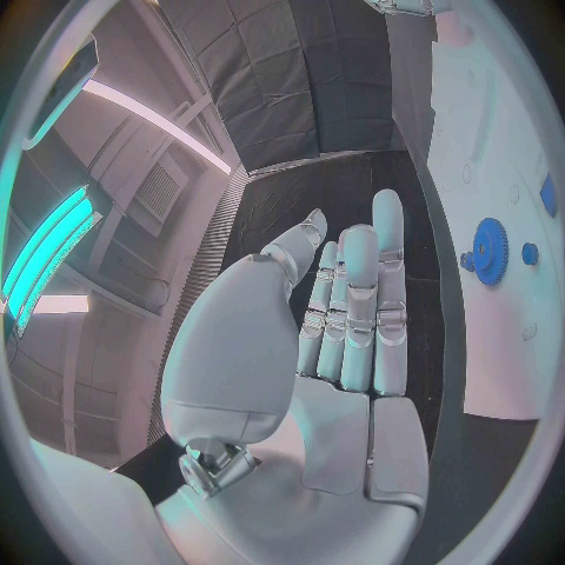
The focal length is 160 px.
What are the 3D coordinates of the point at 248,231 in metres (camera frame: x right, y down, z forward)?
(-0.280, -0.325, 1.172)

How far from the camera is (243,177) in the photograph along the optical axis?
1.638m

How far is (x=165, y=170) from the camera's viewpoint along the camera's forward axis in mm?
1537

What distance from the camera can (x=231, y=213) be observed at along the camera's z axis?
1470mm

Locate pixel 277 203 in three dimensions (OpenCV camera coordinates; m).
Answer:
(-0.063, -0.491, 1.141)

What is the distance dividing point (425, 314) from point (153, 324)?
94.38 inches

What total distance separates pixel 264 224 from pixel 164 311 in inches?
59.39

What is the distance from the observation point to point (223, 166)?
69.65 inches

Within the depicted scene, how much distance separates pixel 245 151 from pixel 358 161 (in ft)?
3.142

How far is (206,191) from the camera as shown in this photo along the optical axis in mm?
1949

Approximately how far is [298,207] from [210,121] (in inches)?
98.27

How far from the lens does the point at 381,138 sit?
0.904m

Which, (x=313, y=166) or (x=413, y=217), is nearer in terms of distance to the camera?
(x=413, y=217)

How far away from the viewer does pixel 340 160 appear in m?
1.051

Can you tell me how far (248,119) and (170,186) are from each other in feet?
4.829

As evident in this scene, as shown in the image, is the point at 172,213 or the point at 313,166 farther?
the point at 172,213

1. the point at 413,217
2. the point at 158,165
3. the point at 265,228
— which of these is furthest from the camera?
the point at 158,165

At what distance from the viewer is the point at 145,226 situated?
152.2 centimetres

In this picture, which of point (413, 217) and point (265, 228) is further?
point (265, 228)

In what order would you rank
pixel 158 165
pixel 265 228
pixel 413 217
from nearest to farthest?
1. pixel 413 217
2. pixel 265 228
3. pixel 158 165

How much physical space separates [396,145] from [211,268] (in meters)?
1.774

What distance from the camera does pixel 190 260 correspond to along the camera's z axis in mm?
1688

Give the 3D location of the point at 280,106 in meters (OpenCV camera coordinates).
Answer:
(-0.034, -1.011, 0.863)
